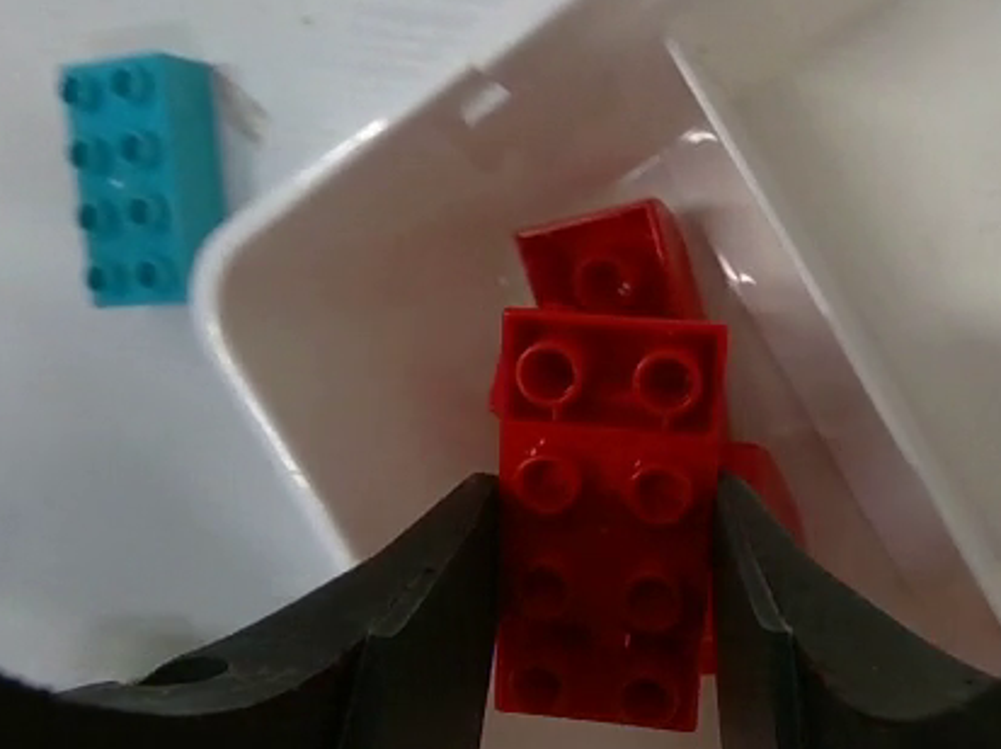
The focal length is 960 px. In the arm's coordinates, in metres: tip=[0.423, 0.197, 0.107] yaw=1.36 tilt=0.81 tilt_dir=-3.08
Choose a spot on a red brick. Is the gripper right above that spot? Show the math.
Red brick: at (599, 551)
Where the gripper would land: (604, 498)
Gap right in the picture ≈ 0.003 m
Gap up in the picture ≈ -0.004 m
Picture right, in the arm's axes = (cos(yaw), sin(yaw)) = (cos(1.36), sin(1.36)) = (0.209, 0.978)
Picture up, in the arm's axes = (-sin(yaw), cos(yaw)) = (-0.978, 0.209)
Move = gap right * picture right + gap up * picture up = 0.003 * (0.209, 0.978) + (-0.004) * (-0.978, 0.209) = (0.005, 0.002) m
Goal = tip + move = (0.423, 0.197) + (0.005, 0.002) = (0.428, 0.199) m
Distance to move = sqrt(0.005^2 + 0.002^2) = 0.005 m
Lined up (within 0.02 m)? 0.005 < 0.02, so yes
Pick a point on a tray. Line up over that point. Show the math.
Tray: at (936, 214)
Where the gripper would land: (604, 498)
Gap right in the picture ≈ 0.049 m
Gap up in the picture ≈ 0.048 m
Picture right, in the arm's axes = (cos(yaw), sin(yaw)) = (cos(1.36), sin(1.36)) = (0.209, 0.978)
Picture up, in the arm's axes = (-sin(yaw), cos(yaw)) = (-0.978, 0.209)
Move = gap right * picture right + gap up * picture up = 0.049 * (0.209, 0.978) + 0.048 * (-0.978, 0.209) = (-0.037, 0.058) m
Goal = tip + move = (0.423, 0.197) + (-0.037, 0.058) = (0.386, 0.255) m
Distance to move = sqrt((-0.037)^2 + 0.058^2) = 0.069 m
Lined up before moving (within 0.02 m)? 0.069 >= 0.02, so no
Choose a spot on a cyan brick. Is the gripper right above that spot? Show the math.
Cyan brick: at (132, 178)
Where the gripper would land: (604, 498)
Gap right in the picture ≈ -0.148 m
Gap up in the picture ≈ 0.060 m
Picture right, in the arm's axes = (cos(yaw), sin(yaw)) = (cos(1.36), sin(1.36)) = (0.209, 0.978)
Picture up, in the arm's axes = (-sin(yaw), cos(yaw)) = (-0.978, 0.209)
Move = gap right * picture right + gap up * picture up = -0.148 * (0.209, 0.978) + 0.060 * (-0.978, 0.209) = (-0.090, -0.132) m
Goal = tip + move = (0.423, 0.197) + (-0.090, -0.132) = (0.333, 0.065) m
Distance to move = sqrt((-0.090)^2 + (-0.132)^2) = 0.160 m
Lined up (within 0.02 m)? 0.160 >= 0.02, so no
